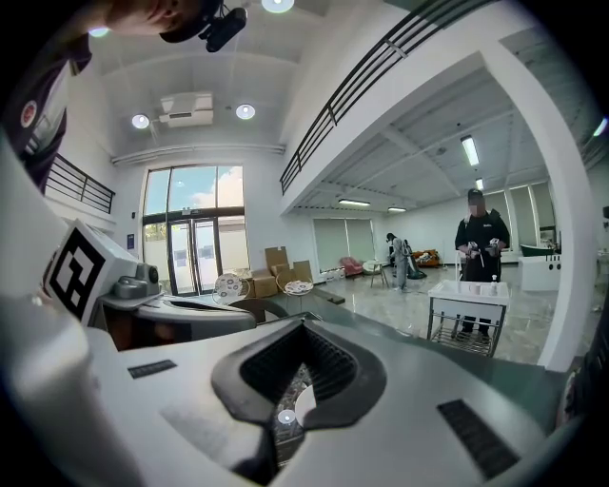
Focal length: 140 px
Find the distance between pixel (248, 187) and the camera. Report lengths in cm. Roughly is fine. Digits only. 373
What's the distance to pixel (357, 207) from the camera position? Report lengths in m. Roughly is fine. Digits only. 4.97
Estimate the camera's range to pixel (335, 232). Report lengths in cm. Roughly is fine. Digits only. 495
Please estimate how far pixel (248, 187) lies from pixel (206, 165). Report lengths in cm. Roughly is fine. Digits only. 152
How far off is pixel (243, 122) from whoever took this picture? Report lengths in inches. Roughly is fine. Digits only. 126
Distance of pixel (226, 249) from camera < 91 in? No
